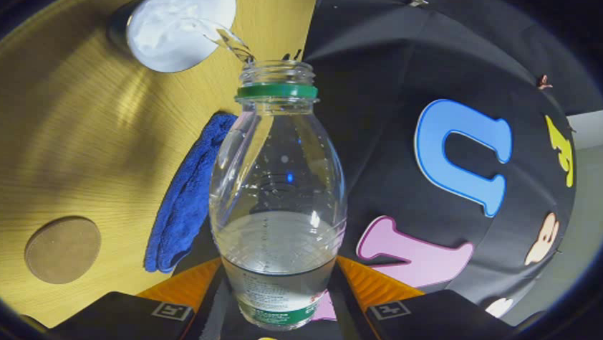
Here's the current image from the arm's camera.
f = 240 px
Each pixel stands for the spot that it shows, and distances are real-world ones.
How far is it from the spot at pixel [256, 237] over to the spot at pixel [268, 210]?
-> 15 mm
how far is the spot at pixel [261, 79] from the spot at pixel [225, 227] in real life
Options: 205 mm | 122 mm | 72 mm
-> 72 mm
how about the spot at pixel [268, 210], is it farther than 50 mm from the camera
Options: Yes | No
-> Yes
Check whether the distance from the camera to the spot at pixel [291, 293] exceeds 200 mm.
Options: Yes | No
-> No
Work out how far the spot at pixel [337, 236] is from the camera's viewpoint.
Options: 194 mm | 105 mm | 361 mm
-> 105 mm
How far away from the viewer does the spot at pixel [256, 237] sit?
Options: 188 mm | 91 mm | 63 mm | 131 mm
-> 91 mm
How far do you reckon the spot at pixel [291, 293] is from the spot at pixel [206, 281]?
Options: 45 mm | 28 mm
-> 45 mm
From the camera, how far is the spot at pixel [225, 227]?
Options: 179 mm | 94 mm | 26 mm | 50 mm
-> 94 mm
